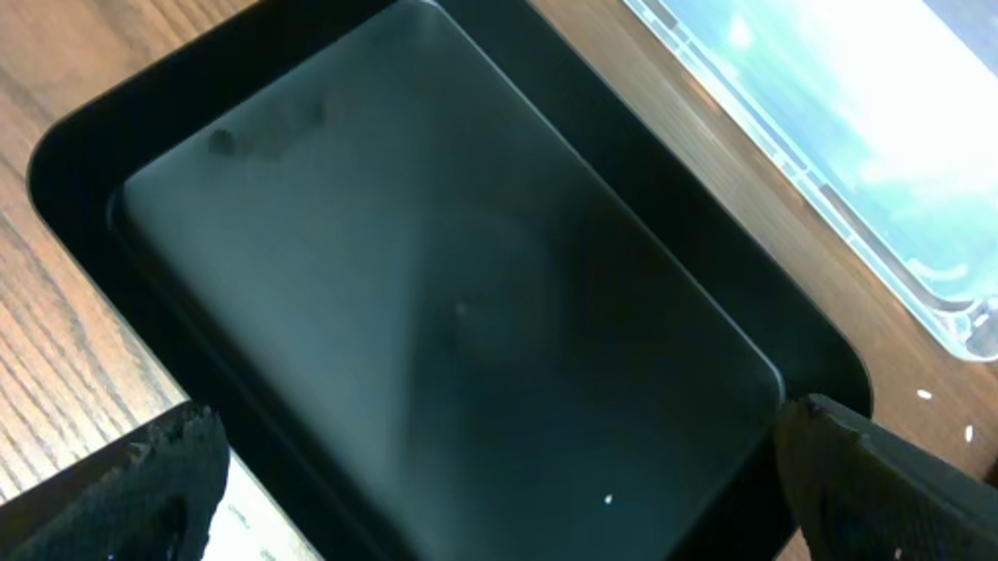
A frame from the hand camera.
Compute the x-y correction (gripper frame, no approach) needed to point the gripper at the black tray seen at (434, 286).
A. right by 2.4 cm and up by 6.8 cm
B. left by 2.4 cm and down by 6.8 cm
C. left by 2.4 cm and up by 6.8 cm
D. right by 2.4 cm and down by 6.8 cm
B
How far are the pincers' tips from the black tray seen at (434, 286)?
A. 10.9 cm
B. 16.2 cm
B
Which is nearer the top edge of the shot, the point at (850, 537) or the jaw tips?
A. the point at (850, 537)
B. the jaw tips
B
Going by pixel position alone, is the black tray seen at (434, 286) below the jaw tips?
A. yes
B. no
B
